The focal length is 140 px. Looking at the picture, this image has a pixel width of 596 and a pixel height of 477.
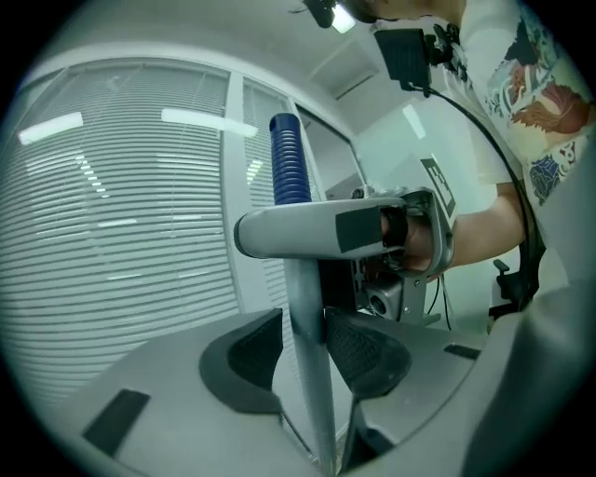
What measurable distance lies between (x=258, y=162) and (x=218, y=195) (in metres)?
0.253

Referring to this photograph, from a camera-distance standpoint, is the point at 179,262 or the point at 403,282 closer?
the point at 403,282

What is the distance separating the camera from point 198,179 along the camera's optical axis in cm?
39.7

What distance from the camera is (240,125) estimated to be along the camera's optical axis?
0.543 m

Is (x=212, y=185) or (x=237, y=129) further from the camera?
(x=237, y=129)

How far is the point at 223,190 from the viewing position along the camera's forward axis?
1.460ft

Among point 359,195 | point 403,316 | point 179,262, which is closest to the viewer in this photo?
point 403,316

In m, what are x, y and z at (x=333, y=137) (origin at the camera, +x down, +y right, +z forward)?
(-1.254, 0.393, 1.503)

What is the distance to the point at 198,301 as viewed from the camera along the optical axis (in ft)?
1.070

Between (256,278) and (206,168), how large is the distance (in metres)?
0.435

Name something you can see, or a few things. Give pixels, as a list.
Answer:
- grey pole [303,349]

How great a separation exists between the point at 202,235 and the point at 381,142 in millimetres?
1831

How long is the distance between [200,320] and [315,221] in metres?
0.451

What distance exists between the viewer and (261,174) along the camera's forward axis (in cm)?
56.8

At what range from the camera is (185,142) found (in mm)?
374

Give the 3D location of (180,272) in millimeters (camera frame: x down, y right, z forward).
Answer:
(95, -339, 313)

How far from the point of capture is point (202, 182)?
1.324ft

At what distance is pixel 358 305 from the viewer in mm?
126
